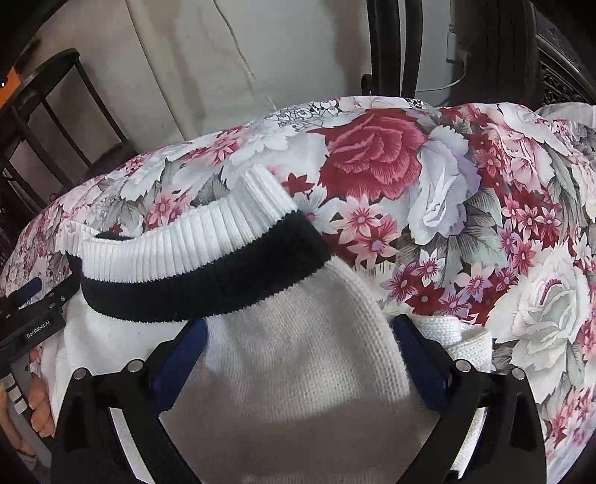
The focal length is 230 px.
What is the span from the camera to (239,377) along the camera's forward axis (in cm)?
9.3

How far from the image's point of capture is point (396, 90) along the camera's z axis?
24.7cm

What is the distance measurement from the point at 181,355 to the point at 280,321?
47 millimetres

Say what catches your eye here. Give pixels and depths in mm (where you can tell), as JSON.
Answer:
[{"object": "sweater", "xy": [298, 372], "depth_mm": 86}, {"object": "white cable", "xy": [439, 88]}, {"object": "bedspread", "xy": [465, 223]}, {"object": "black band", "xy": [209, 283]}]

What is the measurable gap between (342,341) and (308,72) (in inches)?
22.56

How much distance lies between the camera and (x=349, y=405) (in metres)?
0.074

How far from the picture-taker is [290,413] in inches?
3.03

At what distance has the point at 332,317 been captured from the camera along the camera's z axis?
9.2 centimetres

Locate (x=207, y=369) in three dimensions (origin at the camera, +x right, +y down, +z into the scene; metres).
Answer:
(-0.046, 0.059, 0.098)

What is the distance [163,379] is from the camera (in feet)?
0.203

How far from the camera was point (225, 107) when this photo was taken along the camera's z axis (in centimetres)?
49.1

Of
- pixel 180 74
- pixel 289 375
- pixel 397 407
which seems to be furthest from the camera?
pixel 180 74

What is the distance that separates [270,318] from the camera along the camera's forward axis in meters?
0.102

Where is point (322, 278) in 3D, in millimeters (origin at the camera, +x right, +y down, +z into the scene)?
(10, 11, 98)

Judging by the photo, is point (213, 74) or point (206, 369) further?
point (213, 74)

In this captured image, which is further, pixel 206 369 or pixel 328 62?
pixel 328 62

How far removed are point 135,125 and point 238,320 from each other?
2.440ft

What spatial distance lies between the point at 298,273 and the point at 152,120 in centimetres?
70.6
